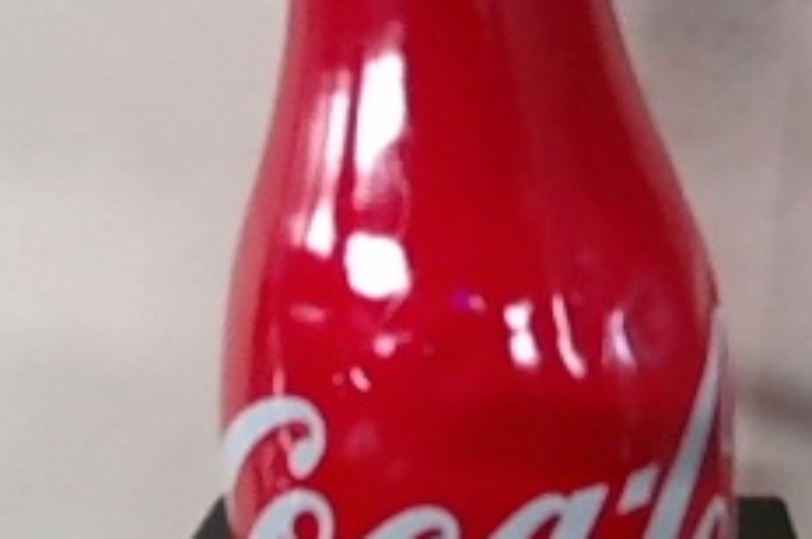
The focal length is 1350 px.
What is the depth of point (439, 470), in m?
0.107
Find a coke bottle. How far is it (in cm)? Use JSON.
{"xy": [474, 313], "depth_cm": 10.7}
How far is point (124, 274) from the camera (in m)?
0.193
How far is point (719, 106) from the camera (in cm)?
17.5
